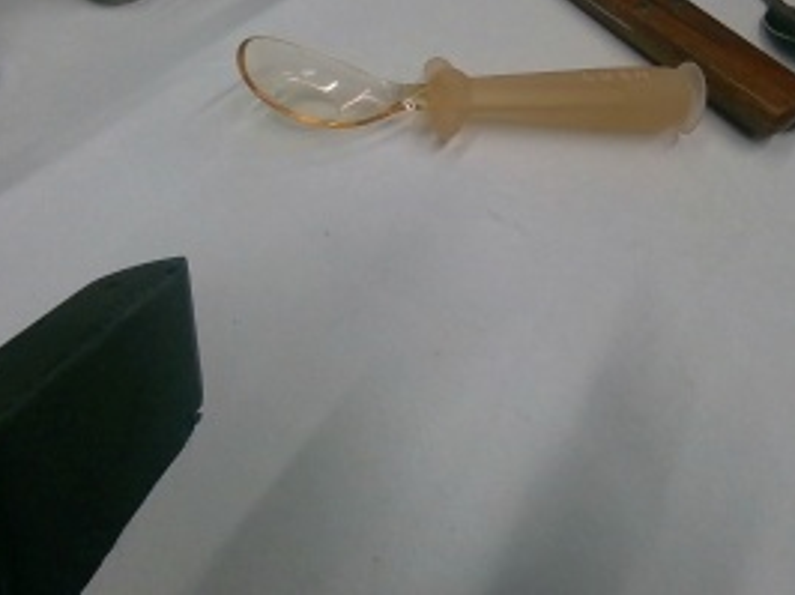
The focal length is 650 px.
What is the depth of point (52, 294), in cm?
13.1
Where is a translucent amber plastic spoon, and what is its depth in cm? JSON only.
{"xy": [647, 100], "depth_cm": 18.3}
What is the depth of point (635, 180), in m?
0.18
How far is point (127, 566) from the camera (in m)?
0.10
